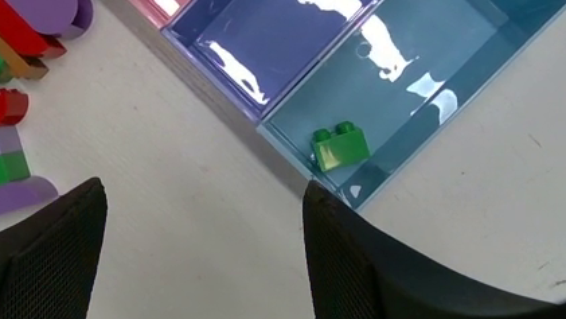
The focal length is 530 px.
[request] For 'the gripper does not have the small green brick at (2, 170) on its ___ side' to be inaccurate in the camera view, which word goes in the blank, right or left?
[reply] Left
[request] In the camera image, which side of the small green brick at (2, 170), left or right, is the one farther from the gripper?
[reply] Left
